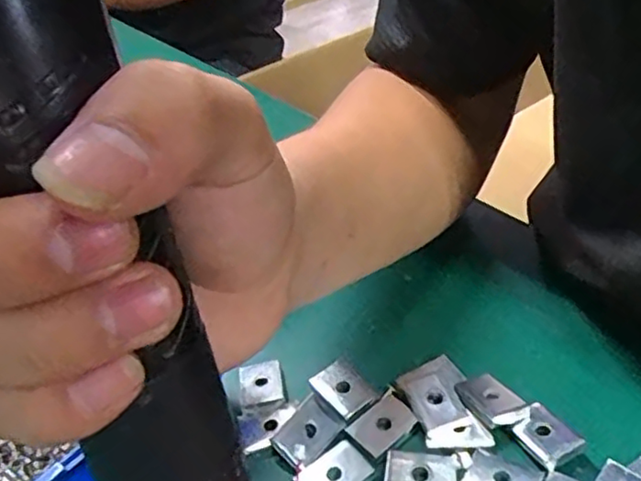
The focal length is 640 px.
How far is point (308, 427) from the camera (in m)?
0.267
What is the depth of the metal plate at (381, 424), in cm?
27.5
